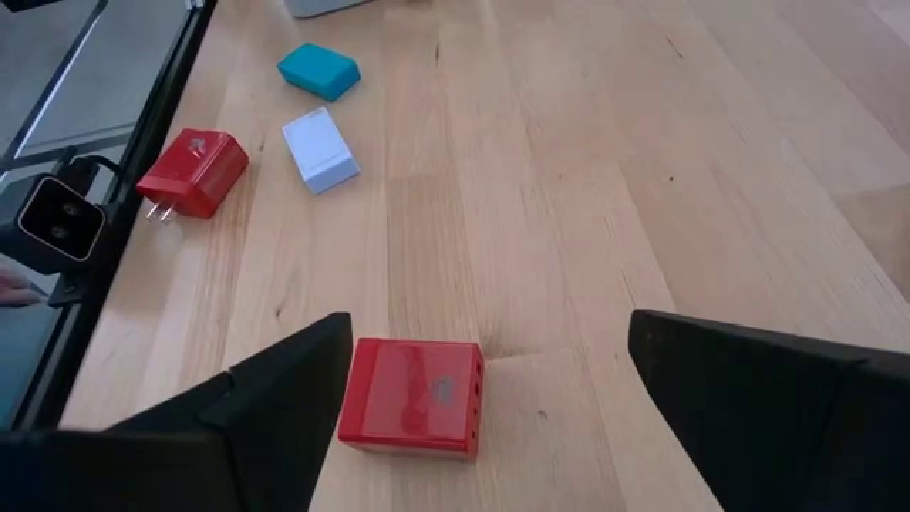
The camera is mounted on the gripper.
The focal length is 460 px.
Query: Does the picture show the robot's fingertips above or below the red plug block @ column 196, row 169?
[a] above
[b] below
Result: b
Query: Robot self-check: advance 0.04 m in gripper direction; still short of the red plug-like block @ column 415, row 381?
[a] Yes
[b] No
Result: a
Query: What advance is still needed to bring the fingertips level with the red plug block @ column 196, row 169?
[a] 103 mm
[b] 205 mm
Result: b
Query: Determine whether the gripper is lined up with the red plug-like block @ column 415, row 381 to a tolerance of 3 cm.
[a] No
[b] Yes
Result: a
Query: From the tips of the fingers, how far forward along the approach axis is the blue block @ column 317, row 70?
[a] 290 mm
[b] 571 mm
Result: a
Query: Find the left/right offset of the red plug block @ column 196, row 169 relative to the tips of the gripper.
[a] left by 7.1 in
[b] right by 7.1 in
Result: a
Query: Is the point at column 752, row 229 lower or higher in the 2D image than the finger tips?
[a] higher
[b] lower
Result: a
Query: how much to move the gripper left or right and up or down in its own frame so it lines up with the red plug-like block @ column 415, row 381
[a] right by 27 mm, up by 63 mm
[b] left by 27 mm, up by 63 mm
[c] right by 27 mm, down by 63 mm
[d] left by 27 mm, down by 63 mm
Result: d
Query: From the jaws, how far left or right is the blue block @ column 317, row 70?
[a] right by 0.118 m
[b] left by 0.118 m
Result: b
